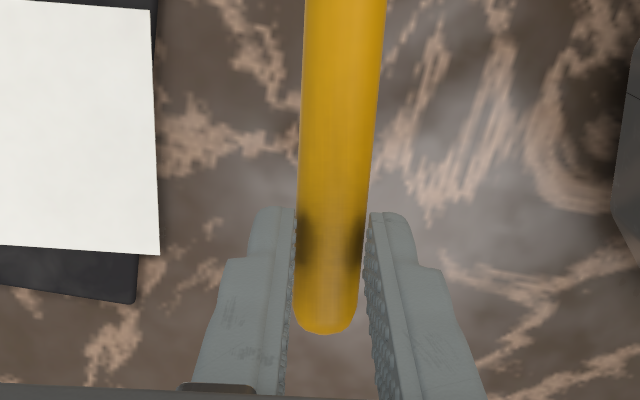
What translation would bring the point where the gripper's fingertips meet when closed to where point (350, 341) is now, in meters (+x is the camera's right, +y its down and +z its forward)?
(0.029, 0.135, 0.442)

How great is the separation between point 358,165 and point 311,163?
1.2 cm

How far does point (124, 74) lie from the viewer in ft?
1.566

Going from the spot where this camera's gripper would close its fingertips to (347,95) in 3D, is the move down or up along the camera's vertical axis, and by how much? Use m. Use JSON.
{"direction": "up", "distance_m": 0.037}

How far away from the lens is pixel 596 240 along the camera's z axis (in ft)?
1.823

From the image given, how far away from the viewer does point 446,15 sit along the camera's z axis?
18.57 inches

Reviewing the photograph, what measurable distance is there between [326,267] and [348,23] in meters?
0.066

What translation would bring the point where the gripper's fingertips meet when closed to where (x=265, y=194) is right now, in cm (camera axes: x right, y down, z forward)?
(-5.3, -1.6, 37.4)

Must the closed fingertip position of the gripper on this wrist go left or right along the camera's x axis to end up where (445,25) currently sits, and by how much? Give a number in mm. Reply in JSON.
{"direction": "right", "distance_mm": 99}

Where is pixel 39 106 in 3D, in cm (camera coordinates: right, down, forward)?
(-23.4, -7.8, 48.9)

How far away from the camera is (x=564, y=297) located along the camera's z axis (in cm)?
58.2

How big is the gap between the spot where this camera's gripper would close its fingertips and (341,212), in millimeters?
11

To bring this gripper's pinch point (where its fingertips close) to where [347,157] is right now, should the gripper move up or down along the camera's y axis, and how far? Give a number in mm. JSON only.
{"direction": "up", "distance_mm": 22}

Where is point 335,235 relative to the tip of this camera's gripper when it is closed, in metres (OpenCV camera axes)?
(0.001, -0.002, -0.004)

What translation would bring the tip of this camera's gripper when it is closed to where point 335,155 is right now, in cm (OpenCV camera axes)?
(0.1, -2.3, -1.4)

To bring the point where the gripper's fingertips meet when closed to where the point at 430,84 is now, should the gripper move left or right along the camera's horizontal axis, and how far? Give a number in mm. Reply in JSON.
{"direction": "right", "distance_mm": 90}

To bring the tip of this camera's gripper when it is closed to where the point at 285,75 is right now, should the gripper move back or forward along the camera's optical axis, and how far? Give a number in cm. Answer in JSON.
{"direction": "forward", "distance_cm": 32.9}

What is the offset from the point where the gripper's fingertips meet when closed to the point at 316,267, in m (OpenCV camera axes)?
(-0.004, 0.007, 0.000)

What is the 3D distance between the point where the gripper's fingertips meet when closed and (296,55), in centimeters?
34.8

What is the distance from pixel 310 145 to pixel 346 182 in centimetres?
1.3
